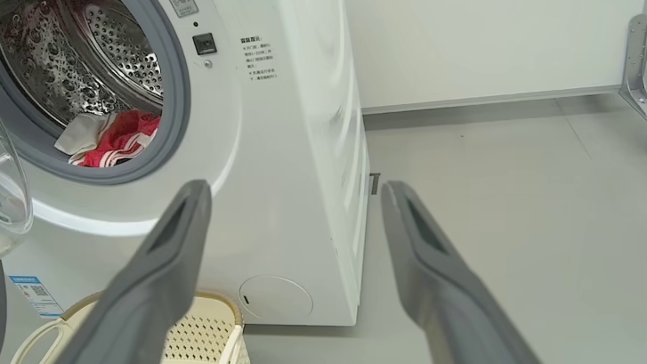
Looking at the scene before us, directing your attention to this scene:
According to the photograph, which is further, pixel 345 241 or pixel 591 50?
pixel 591 50

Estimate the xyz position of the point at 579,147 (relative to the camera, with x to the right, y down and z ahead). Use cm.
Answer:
(55.4, -7.6, 101.9)

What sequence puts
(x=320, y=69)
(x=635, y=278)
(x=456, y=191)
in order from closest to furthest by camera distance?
(x=320, y=69) → (x=635, y=278) → (x=456, y=191)

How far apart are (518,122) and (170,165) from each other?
91.9 cm

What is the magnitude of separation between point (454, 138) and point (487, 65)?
0.186 metres

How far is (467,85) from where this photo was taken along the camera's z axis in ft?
3.583

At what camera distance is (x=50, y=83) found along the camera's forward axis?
65.5cm

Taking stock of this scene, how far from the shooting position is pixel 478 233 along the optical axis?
2.767 ft

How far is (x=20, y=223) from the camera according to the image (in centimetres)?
39.0

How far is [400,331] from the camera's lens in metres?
0.686

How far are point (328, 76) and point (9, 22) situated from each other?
470 millimetres

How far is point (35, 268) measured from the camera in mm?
676

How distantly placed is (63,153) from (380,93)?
759 mm

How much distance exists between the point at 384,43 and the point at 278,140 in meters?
0.647

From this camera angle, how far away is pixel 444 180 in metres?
1.000

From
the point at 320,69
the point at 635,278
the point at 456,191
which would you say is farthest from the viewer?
the point at 456,191

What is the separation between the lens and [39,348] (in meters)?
0.557

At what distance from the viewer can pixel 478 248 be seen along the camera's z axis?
809 mm

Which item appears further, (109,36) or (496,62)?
(496,62)

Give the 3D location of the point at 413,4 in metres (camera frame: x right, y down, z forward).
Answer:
(0.190, -0.387, 0.984)

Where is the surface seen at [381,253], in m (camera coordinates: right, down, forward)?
(0.103, 0.130, 0.830)

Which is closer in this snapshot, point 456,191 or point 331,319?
point 331,319

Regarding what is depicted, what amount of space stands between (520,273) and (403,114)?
648mm
